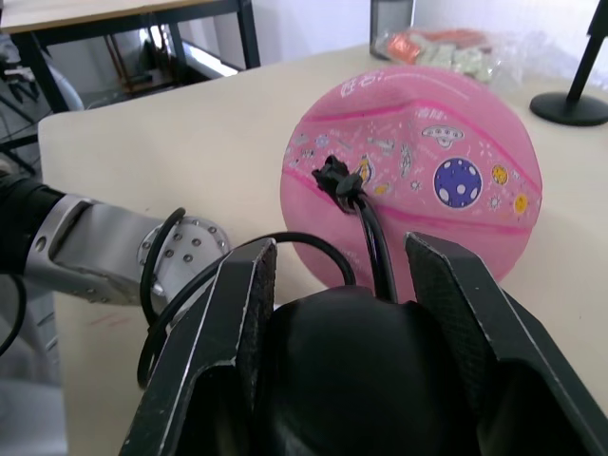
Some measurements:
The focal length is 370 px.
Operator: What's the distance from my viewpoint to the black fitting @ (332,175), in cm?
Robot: 19.1 centimeters
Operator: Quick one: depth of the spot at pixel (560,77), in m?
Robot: 0.624 meters
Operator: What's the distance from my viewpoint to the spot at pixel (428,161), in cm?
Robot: 19.4 centimeters
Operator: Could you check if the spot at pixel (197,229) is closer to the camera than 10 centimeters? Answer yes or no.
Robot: no
